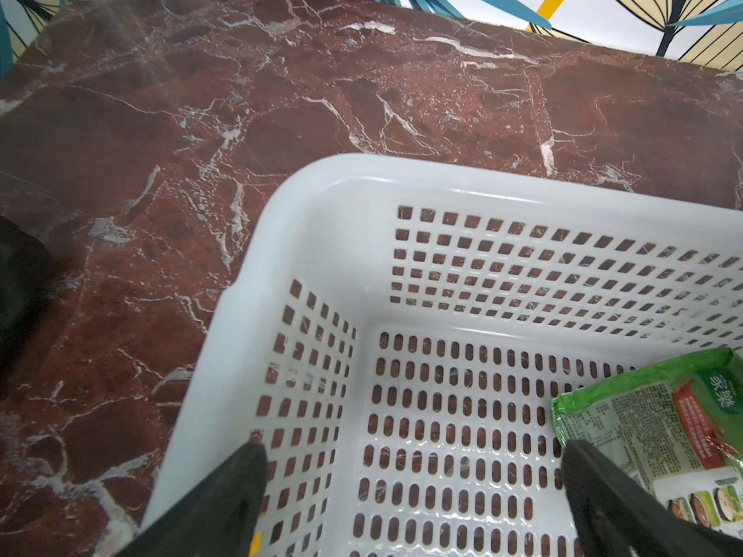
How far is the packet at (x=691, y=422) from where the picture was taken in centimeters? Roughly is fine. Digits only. 20
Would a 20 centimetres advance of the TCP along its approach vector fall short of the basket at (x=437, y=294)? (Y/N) N
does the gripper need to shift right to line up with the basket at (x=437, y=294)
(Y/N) Y
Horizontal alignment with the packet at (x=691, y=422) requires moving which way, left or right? right
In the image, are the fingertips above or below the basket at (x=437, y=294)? below
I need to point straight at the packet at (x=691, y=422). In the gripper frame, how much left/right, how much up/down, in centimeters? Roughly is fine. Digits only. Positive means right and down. 18, 8
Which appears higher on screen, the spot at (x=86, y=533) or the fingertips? the fingertips
